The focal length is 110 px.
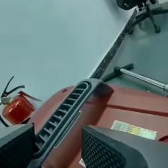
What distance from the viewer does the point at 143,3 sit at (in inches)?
42.21

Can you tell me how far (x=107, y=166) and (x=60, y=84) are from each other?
0.637 m

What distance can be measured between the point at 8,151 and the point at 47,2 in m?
0.818

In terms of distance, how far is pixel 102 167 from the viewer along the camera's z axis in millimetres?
85

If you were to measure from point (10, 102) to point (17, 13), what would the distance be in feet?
1.603

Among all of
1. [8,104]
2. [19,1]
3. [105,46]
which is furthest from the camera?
[105,46]

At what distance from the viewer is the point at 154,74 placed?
68.6 cm

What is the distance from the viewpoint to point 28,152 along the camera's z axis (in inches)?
3.53

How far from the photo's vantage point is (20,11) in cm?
47.8

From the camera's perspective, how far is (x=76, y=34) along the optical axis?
0.783 metres

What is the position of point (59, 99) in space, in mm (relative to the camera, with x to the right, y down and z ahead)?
(-45, 29, 204)

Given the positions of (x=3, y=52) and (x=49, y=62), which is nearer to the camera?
(x=3, y=52)

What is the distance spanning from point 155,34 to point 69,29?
2.878ft

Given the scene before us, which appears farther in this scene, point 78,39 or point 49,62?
point 78,39

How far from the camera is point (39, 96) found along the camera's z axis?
593 millimetres

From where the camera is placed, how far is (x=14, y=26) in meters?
0.465

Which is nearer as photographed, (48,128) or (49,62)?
(48,128)

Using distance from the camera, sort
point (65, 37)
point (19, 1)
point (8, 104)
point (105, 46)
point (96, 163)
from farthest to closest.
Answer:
point (105, 46), point (65, 37), point (19, 1), point (8, 104), point (96, 163)

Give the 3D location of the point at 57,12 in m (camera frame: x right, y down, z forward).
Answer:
(-0.163, -0.497, 0.658)

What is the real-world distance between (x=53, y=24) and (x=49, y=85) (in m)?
0.400

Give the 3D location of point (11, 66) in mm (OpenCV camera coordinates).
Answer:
(-361, -82, 474)

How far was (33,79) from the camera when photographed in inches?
22.24

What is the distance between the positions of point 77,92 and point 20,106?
15.01 inches
